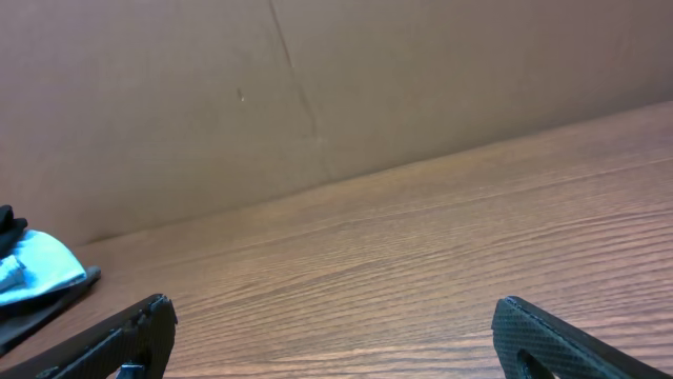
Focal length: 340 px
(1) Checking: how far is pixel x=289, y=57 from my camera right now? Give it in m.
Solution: ~0.546m
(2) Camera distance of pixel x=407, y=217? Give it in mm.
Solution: ~472mm
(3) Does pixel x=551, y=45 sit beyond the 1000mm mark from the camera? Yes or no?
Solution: no
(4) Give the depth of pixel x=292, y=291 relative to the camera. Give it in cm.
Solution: ~40.8cm
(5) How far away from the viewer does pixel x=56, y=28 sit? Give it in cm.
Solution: ~55.0cm
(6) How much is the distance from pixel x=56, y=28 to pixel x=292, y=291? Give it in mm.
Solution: ~573mm
